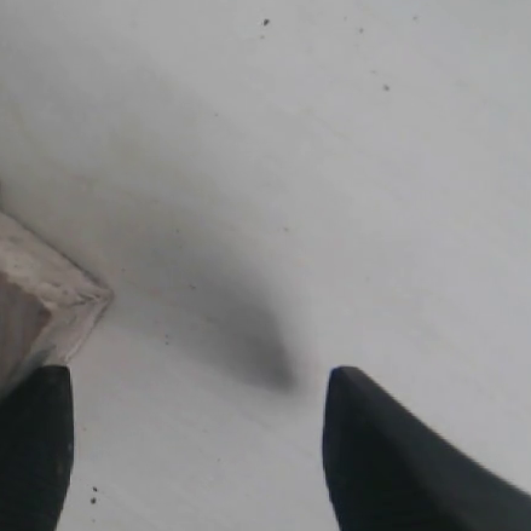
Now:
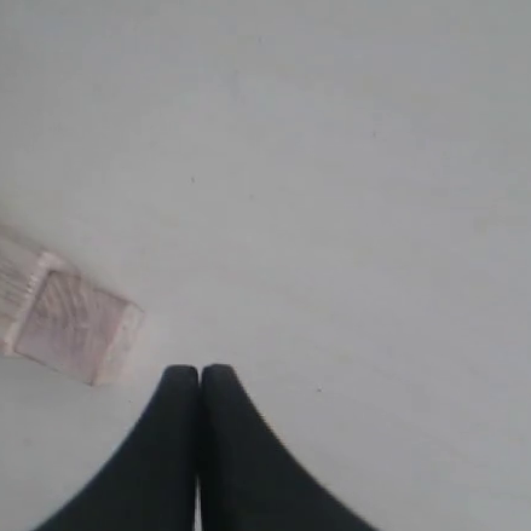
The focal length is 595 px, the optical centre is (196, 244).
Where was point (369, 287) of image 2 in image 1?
out of view
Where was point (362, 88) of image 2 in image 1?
out of view
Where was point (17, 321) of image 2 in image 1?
out of view
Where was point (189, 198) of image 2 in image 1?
[224, 67]
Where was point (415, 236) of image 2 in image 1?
out of view
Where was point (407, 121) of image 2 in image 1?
out of view
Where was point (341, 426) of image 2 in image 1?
out of view
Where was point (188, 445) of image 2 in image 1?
on the gripper
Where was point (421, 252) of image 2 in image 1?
out of view
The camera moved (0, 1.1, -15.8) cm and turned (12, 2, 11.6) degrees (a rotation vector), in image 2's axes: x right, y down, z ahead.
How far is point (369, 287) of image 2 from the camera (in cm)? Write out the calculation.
Match in image 1: out of view, so can't triangulate
Depth by eye ≈ 29.0 cm
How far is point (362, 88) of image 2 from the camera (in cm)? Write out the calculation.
Match in image 1: out of view, so can't triangulate
Depth by eye ≈ 30.7 cm
